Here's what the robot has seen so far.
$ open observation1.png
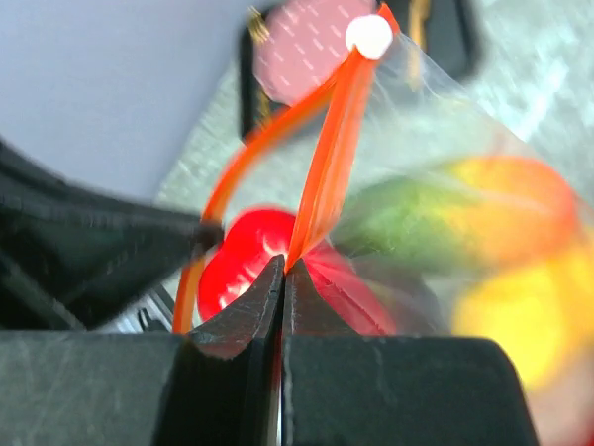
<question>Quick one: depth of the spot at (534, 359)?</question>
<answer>310 mm.</answer>
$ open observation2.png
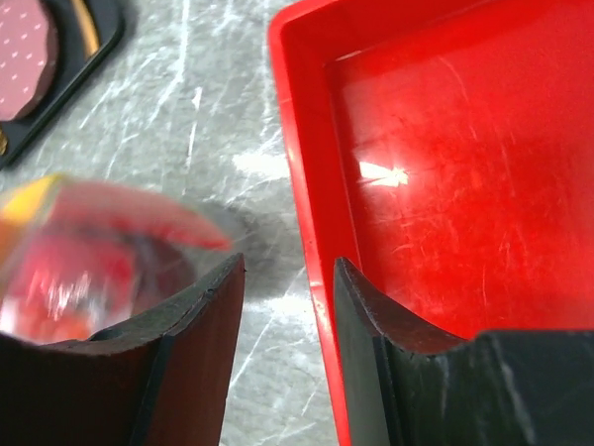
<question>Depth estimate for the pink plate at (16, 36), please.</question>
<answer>562 mm.</answer>
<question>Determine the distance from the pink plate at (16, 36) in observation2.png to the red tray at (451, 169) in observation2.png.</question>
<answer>633 mm.</answer>
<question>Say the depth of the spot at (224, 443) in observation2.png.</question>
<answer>424 mm.</answer>
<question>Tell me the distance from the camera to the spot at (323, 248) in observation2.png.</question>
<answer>301 mm.</answer>
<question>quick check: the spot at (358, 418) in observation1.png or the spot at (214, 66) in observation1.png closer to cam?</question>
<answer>The spot at (358, 418) in observation1.png.</answer>
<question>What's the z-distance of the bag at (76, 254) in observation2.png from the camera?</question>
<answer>266 mm.</answer>
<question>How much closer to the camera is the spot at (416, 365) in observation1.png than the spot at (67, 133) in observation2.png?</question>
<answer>499 mm.</answer>
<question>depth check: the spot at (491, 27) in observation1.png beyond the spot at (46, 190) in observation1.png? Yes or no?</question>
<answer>Yes.</answer>
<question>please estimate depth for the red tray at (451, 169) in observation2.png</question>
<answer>322 mm.</answer>
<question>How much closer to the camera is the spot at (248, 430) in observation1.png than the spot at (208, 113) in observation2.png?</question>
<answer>366 mm.</answer>
